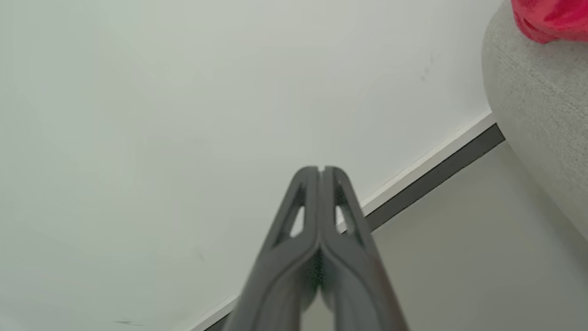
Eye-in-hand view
the spot at column 174, row 230 camera depth (meters) = 0.854
the spot at column 53, row 30 depth (meters) = 0.646
farthest of the spot at column 108, row 249 and the spot at column 103, row 74 = spot at column 108, row 249
depth to the spot at column 108, row 318 (meters) = 0.989
